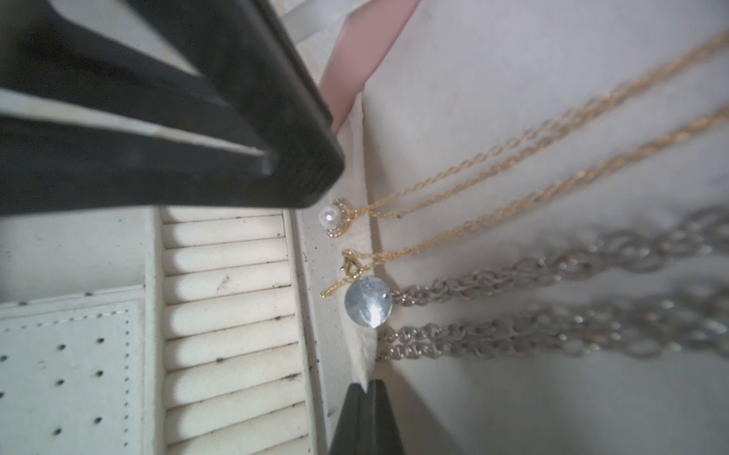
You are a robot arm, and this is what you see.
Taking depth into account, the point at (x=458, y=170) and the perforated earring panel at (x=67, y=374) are 242 mm apart.
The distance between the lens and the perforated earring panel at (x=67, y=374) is 155 mm.
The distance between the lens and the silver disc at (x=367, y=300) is 98 mm.
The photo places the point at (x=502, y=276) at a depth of 71 mm.
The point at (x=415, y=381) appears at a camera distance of 95 mm.
